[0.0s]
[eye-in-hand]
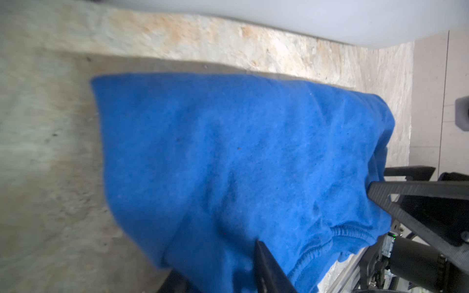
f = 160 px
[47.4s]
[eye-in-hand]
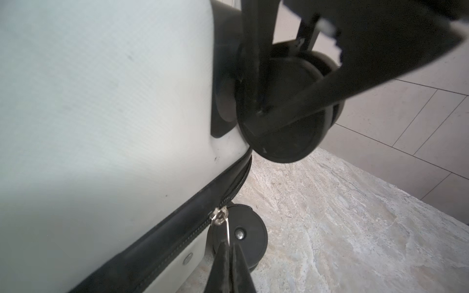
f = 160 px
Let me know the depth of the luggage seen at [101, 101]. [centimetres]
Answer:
4.4
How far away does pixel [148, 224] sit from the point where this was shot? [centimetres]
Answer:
7.4
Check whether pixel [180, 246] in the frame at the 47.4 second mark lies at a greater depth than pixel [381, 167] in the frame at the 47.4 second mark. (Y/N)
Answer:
N
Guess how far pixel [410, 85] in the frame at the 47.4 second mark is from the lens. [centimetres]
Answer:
33.4
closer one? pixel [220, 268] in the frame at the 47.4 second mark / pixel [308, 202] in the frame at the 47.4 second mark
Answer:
pixel [220, 268] in the frame at the 47.4 second mark
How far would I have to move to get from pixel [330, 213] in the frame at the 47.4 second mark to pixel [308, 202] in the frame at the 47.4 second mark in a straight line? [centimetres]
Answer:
3.4
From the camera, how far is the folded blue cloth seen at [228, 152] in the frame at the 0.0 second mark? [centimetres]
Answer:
8.6
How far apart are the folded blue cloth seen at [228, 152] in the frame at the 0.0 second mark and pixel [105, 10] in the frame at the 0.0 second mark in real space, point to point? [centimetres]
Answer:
7.6
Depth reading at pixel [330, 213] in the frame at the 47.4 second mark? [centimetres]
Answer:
26.4
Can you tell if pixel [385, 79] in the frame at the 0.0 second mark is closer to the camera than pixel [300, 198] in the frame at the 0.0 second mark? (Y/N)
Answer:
N
